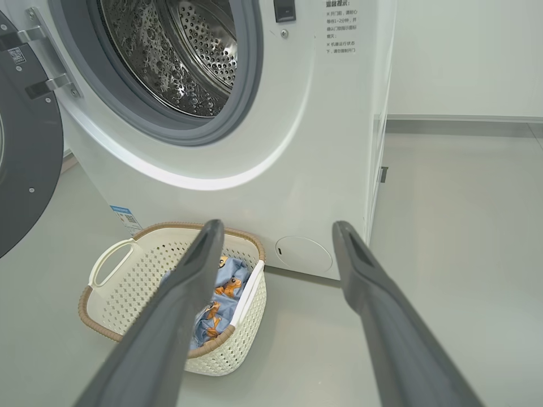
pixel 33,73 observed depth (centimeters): 39
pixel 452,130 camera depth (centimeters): 92
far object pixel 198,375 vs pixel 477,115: pixel 477,115
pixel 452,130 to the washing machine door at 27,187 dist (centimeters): 112
